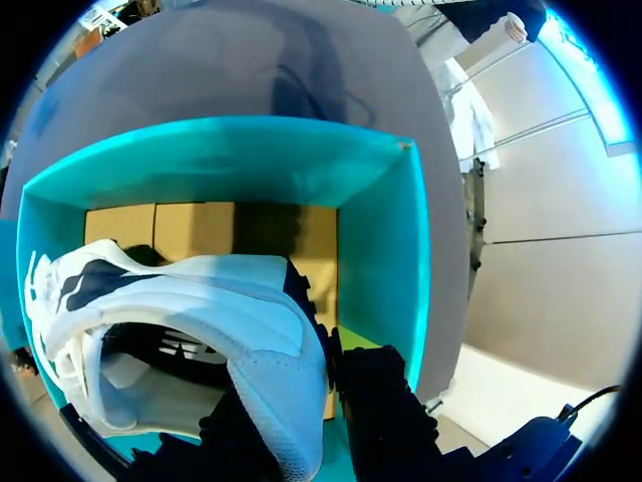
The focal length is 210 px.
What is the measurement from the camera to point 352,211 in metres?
0.191

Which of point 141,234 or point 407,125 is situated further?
point 407,125

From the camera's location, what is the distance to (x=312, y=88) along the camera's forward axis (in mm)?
242

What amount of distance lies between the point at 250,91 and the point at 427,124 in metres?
0.289

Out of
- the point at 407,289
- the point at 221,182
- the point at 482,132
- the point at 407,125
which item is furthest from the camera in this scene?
the point at 482,132

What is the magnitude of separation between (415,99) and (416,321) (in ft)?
1.231

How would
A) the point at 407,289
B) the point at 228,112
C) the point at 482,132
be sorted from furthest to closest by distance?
the point at 482,132
the point at 228,112
the point at 407,289

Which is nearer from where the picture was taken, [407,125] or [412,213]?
[412,213]

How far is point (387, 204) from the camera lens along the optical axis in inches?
5.15

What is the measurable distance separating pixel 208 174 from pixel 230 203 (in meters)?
0.078

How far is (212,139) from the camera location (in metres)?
0.090

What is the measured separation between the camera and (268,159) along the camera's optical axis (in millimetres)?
119

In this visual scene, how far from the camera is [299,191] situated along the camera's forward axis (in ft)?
0.603

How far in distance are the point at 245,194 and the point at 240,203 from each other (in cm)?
2.8

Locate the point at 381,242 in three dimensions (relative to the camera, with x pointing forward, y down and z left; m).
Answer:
(0.141, -0.002, -0.042)

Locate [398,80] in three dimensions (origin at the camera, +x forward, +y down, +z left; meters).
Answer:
(0.282, -0.303, -0.145)

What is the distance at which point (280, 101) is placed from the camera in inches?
9.11

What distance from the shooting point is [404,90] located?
0.282 m

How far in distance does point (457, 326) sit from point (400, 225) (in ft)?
0.944

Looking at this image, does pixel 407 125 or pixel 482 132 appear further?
pixel 482 132

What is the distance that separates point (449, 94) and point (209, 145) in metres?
1.834

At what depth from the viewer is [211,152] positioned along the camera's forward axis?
103 millimetres

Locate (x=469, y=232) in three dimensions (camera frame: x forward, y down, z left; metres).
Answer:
(1.290, -0.100, -1.117)
